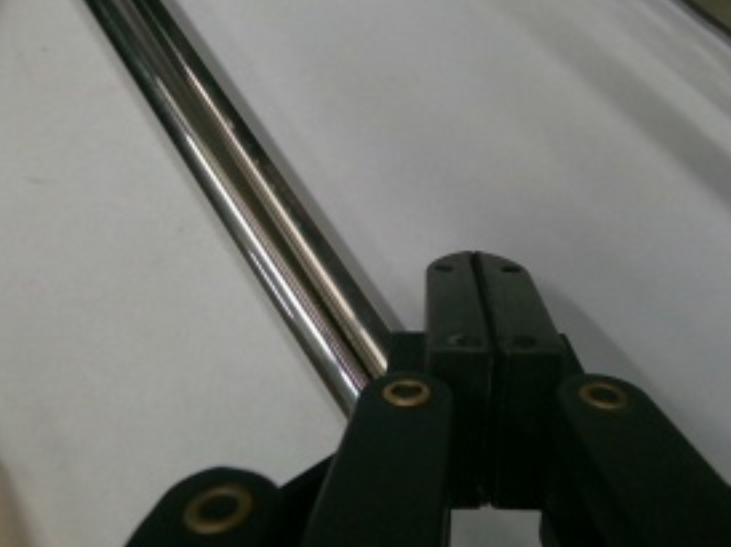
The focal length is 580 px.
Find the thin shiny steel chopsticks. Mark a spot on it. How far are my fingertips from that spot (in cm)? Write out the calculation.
Where the fingertips would meet: at (458, 301), depth ≈ 11.2 cm
Thin shiny steel chopsticks: at (209, 153), depth ≈ 12.0 cm
Forward = object depth - fingertip depth = 12.0 - 11.2 = 0.8 cm
Right of the fingertips ≈ -5.1 cm
Down from the fingertips ≈ -3.0 cm
Total distance = √(forward² + right² + down²) = √(0.8² + (-5.1)² + (-3.0)²) = 6.0 cm
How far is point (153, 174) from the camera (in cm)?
12.1
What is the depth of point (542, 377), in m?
0.07
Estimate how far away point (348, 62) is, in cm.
12.7
